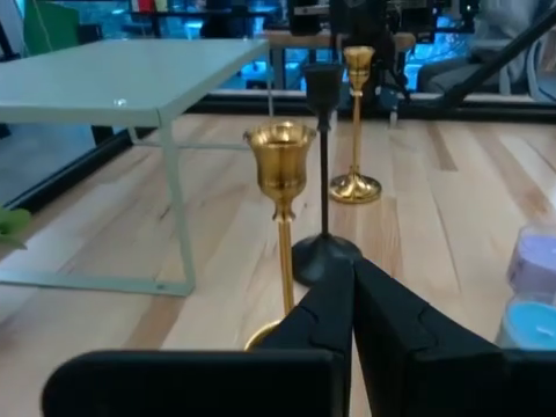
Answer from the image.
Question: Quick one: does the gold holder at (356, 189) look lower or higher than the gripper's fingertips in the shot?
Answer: higher

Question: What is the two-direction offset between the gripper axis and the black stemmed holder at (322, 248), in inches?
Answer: left by 0.3 inches; down by 3.5 inches

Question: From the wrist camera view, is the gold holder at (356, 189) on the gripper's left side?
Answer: nope

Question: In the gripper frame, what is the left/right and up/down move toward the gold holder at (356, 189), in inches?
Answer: right by 1.3 inches; down by 2.9 inches

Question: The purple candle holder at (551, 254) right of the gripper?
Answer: yep

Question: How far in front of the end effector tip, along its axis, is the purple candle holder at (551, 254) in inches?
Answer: 6.8 inches

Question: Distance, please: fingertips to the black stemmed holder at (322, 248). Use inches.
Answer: 9.0 inches

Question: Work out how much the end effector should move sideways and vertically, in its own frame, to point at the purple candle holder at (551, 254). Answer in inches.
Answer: right by 6.9 inches; down by 3.0 inches

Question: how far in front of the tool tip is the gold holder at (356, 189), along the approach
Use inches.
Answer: 13.3 inches

